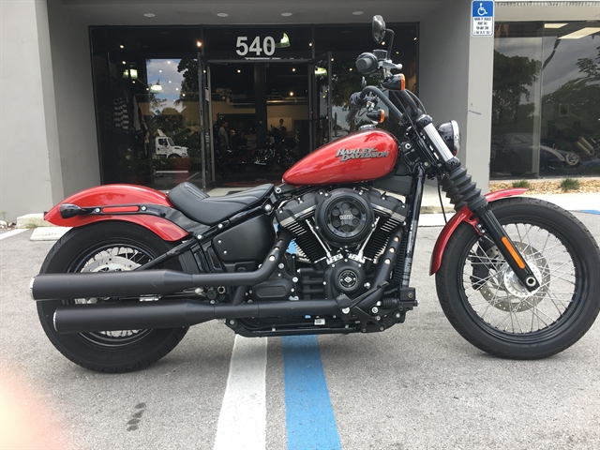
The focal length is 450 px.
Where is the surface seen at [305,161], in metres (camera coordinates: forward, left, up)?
(2.62, -0.03, 0.37)

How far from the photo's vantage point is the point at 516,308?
9.70 ft

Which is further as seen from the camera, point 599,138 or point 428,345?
point 599,138

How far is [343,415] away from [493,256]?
1.40 meters

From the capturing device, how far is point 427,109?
1135cm

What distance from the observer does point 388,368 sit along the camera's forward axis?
2.81m

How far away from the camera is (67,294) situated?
251 cm

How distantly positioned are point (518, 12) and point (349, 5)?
432 cm

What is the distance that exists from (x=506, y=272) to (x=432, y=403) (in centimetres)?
100

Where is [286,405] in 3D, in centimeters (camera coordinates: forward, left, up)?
(245, 7, -98)

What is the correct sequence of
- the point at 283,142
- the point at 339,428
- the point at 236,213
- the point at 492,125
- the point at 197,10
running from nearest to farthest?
1. the point at 339,428
2. the point at 236,213
3. the point at 197,10
4. the point at 492,125
5. the point at 283,142

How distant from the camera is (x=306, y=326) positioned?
8.74ft

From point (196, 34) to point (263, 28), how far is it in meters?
1.75

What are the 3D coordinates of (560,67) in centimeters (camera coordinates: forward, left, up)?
(1208, -699, 424)

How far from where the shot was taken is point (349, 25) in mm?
11547

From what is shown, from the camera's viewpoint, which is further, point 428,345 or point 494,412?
point 428,345

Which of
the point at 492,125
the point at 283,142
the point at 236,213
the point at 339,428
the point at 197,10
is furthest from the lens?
the point at 283,142

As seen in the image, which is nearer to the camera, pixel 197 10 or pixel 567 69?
pixel 197 10

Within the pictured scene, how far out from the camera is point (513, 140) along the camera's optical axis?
39.4 feet

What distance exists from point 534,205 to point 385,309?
1.14 metres

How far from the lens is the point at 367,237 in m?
2.64

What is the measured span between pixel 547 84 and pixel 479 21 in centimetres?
456

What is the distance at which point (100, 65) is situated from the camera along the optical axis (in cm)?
1173
